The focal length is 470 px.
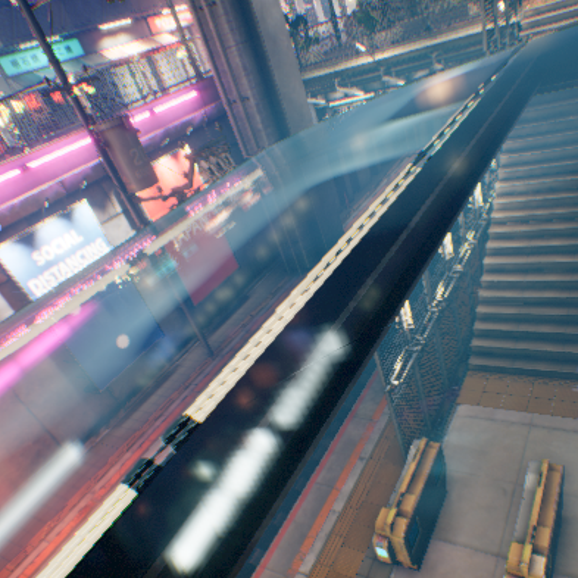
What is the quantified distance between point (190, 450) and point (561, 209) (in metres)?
12.4

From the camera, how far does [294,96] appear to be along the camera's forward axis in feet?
56.5

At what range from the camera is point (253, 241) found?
64.2 feet

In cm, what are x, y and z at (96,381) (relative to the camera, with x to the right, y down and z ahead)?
(-523, 263, 1314)

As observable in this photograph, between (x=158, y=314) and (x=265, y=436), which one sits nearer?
(x=265, y=436)

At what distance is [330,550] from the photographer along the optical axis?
26.5 feet

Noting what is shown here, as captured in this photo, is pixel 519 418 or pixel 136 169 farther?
pixel 136 169

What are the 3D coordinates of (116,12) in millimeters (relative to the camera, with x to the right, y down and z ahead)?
(-8374, -13406, 26622)

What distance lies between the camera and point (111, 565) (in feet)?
3.11

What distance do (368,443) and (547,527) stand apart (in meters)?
4.56

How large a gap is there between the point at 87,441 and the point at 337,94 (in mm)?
16461

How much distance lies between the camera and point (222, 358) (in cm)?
1536

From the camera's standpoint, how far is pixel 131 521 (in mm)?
1038

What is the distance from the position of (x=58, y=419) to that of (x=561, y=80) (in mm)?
13379

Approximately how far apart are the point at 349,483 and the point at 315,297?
8.70 m

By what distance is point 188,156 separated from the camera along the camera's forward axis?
1054cm

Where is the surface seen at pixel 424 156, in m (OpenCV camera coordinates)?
(0.83, -0.78, 2.95)

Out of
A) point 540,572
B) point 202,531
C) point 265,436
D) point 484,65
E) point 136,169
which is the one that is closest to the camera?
point 202,531

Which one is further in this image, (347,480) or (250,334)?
(250,334)

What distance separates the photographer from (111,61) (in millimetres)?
26697

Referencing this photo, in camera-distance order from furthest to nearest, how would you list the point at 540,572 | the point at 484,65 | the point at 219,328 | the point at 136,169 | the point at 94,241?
the point at 219,328
the point at 94,241
the point at 136,169
the point at 540,572
the point at 484,65

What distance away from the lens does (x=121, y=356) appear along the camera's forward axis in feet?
45.3

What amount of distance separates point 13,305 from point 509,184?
12794 millimetres
